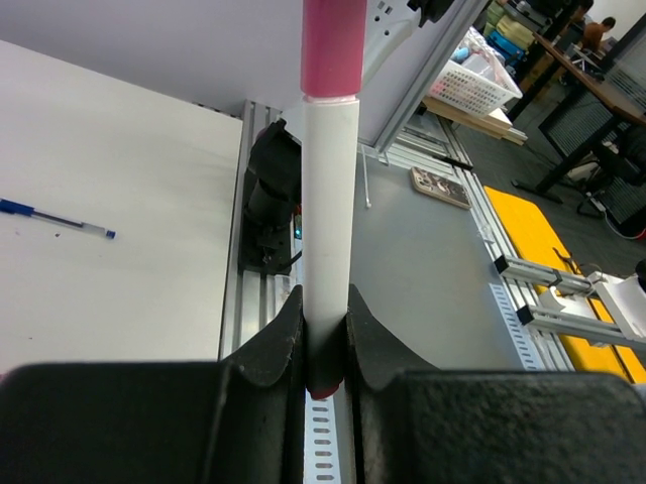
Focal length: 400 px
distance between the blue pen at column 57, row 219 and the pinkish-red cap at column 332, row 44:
478 mm
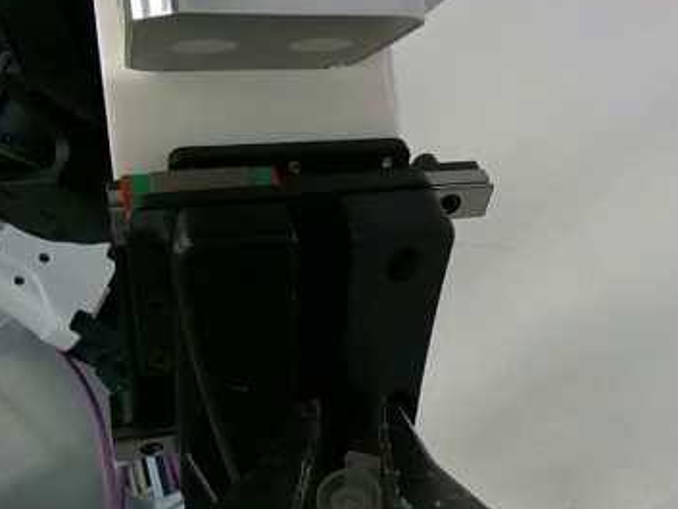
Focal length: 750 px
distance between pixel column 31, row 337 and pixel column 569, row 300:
505 mm
